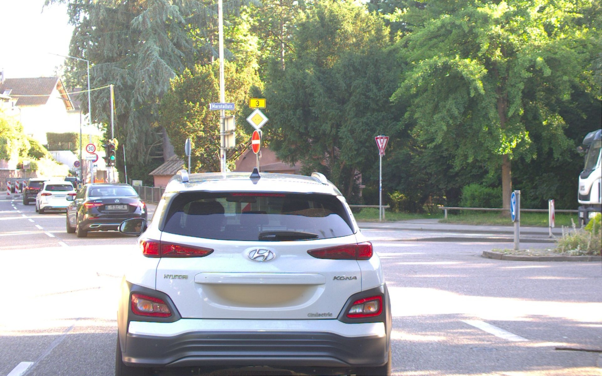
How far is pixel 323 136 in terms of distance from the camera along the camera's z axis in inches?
1746

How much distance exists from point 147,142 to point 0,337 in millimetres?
57568

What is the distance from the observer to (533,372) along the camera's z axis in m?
8.69

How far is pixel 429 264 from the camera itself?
19710 millimetres

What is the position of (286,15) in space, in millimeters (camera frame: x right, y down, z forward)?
(-950, -12471, 79706)

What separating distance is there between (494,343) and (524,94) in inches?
1175

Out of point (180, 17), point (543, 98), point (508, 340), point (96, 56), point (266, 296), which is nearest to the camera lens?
point (266, 296)

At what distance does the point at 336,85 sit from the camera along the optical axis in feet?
135

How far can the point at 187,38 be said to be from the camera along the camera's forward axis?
223ft

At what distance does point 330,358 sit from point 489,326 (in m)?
5.56

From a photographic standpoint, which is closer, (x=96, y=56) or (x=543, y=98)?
(x=543, y=98)

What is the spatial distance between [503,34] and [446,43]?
267 cm

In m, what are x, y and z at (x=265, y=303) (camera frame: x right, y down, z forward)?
(-0.20, 0.69, 6.29)

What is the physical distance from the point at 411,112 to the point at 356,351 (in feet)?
116

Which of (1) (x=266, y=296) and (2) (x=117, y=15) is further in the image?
(2) (x=117, y=15)

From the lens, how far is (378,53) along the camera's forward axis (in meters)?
40.3

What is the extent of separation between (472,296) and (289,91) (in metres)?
28.2

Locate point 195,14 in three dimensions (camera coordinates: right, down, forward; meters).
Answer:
(-6.85, -11.14, 71.15)

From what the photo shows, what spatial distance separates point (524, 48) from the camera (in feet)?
125

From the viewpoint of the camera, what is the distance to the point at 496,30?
122 feet

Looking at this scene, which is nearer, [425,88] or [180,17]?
[425,88]

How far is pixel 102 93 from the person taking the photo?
65061 mm

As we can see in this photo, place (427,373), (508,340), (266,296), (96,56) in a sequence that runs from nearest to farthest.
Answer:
(266,296)
(427,373)
(508,340)
(96,56)
